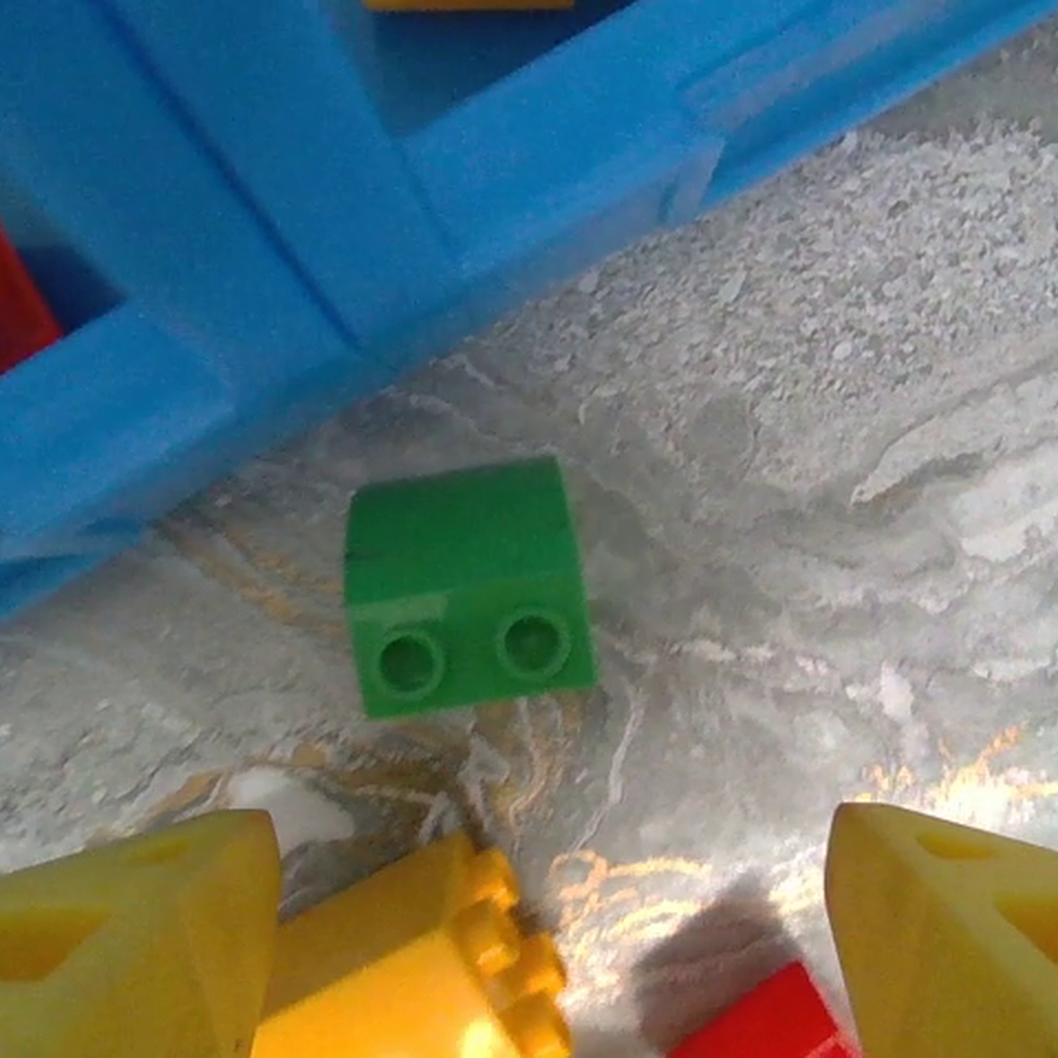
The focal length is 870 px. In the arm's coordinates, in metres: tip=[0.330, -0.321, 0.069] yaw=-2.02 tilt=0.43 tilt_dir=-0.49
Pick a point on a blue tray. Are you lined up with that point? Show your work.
Blue tray: at (549, 133)
Going straight down, the gripper lands at: (543, 737)
Gap right in the picture ≈ 0.000 m
Gap up in the picture ≈ 0.073 m
Picture right, in the arm's axes = (cos(yaw), sin(yaw)) = (cos(-2.02), sin(-2.02)) = (-0.434, -0.901)
Picture up, in the arm's axes = (-sin(yaw), cos(yaw)) = (0.901, -0.434)
Move = gap right × picture right + gap up × picture up = 0.000 × (-0.434, -0.901) + 0.073 × (0.901, -0.434) = (0.066, -0.032) m
Target = tip + move = (0.330, -0.321) + (0.066, -0.032) = (0.396, -0.353) m
Length of the move = √(0.066² + (-0.032)²) = 0.073 m
Lined up (within 0.02 m)? 0.073 ≥ 0.02, so no
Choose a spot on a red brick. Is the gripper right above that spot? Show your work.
Red brick: at (763, 1026)
Going straight down, the gripper lands at: (543, 737)
Gap right in the picture ≈ 0.034 m
Gap up in the picture ≈ -0.043 m
Picture right, in the arm's axes = (cos(yaw), sin(yaw)) = (cos(-2.02), sin(-2.02)) = (-0.434, -0.901)
Picture up, in the arm's axes = (-sin(yaw), cos(yaw)) = (0.901, -0.434)
Move = gap right × picture right + gap up × picture up = 0.034 × (-0.434, -0.901) + (-0.043) × (0.901, -0.434) = (-0.053, -0.012) m
Target = tip + move = (0.330, -0.321) + (-0.053, -0.012) = (0.277, -0.333) m
Length of the move = √((-0.053)² + (-0.012)²) = 0.054 m
Lined up (within 0.02 m)? 0.054 ≥ 0.02, so no
